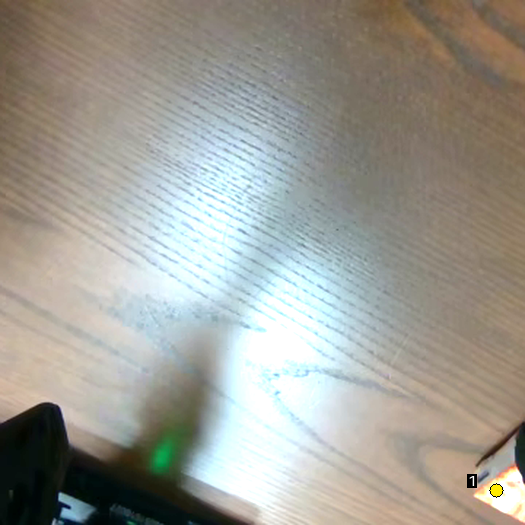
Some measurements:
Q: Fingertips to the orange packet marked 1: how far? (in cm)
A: 29.4 centimetres
